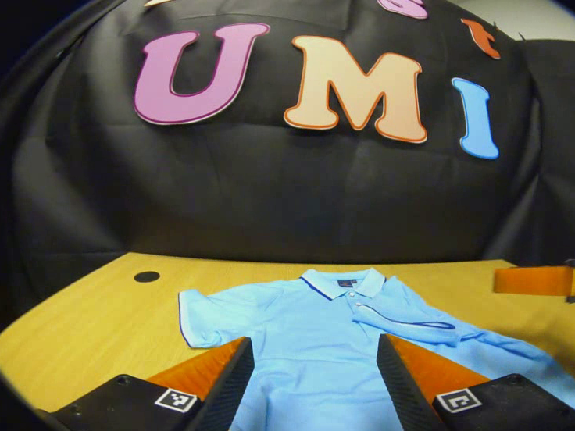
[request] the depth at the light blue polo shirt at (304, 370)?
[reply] 8.0 in
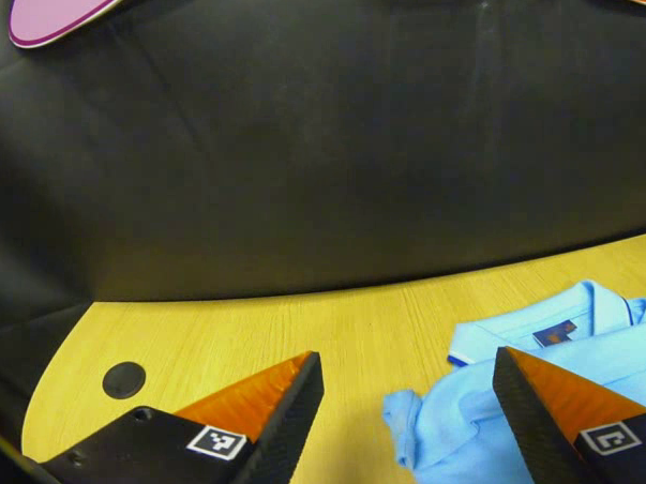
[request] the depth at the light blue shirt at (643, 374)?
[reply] 5.6 in
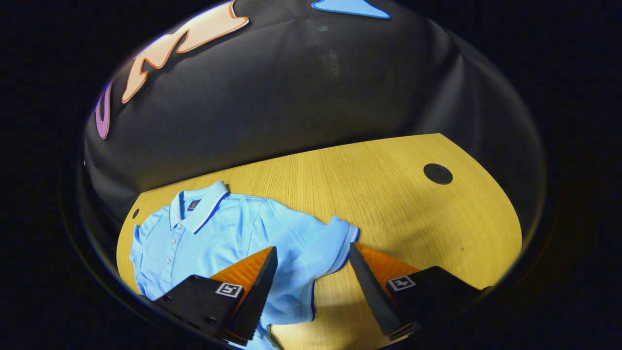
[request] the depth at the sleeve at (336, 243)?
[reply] 5.6 in
